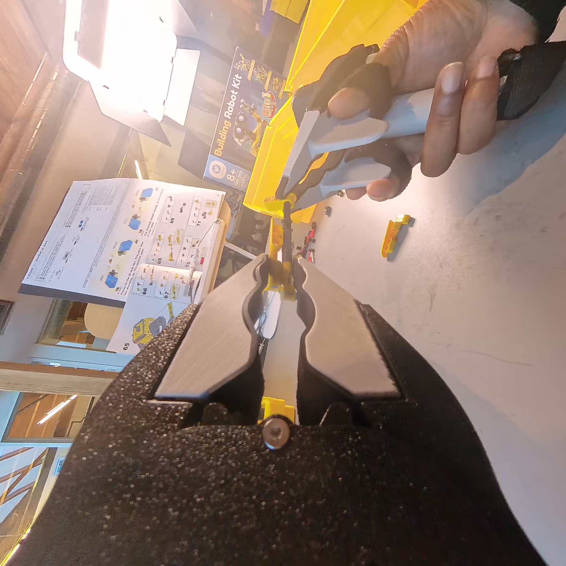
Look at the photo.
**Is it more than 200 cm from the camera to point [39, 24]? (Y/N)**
Y

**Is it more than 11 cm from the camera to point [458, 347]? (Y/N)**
Y

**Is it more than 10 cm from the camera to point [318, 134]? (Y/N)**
Y

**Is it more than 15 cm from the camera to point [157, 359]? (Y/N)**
N

